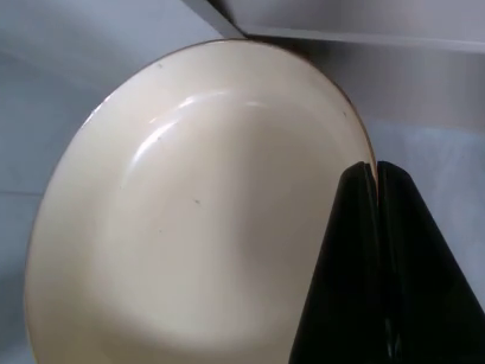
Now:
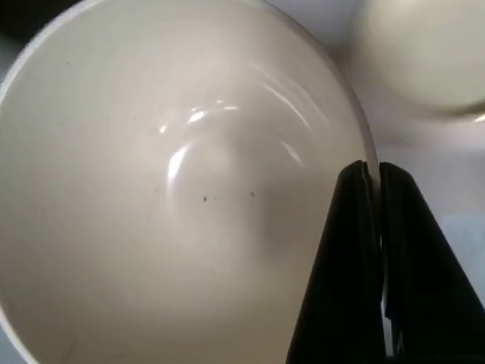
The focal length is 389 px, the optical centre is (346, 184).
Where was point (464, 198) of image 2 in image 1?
[434, 114]
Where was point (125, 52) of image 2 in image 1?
out of view
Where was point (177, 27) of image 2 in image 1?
out of view
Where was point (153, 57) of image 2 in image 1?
out of view
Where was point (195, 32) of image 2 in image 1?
out of view
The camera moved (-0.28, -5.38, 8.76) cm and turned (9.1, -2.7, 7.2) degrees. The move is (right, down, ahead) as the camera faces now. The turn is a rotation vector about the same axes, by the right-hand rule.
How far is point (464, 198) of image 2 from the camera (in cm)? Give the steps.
In image 1: (434, 114)
Lens distortion: small
With the camera's turn undone = (434, 114) rotated by (-9.1, 2.7, -7.2) degrees = (446, 164)
Shift in y = 164 - 198 = -34 px
Pixels from centre = 164 - 184 = -20 px
Depth = (focal length * move down - pixels from centre * move ahead) / shift = (389 * (-5.38) - (-20) * 8.76) / (-34) = (-2092.82 - (-175.2)) / (-34) = -1917.62 / (-34) = 56.4 cm
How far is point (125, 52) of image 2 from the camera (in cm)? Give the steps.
In image 1: out of view, so can't triangulate
Estimated depth: about 16.5 cm
